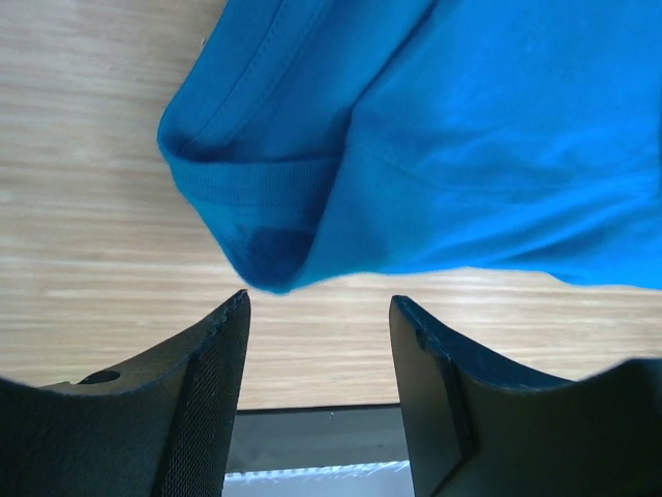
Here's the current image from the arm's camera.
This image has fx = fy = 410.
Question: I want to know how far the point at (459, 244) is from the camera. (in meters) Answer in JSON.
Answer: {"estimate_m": 0.168}

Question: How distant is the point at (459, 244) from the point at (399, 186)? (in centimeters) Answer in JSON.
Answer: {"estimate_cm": 4.3}

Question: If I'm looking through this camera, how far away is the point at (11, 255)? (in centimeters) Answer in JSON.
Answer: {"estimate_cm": 15.1}

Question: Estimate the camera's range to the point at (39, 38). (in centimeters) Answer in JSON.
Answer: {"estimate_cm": 10.3}

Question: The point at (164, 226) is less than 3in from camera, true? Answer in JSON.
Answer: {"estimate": false}

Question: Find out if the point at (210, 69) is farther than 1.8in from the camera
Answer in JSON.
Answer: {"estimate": true}

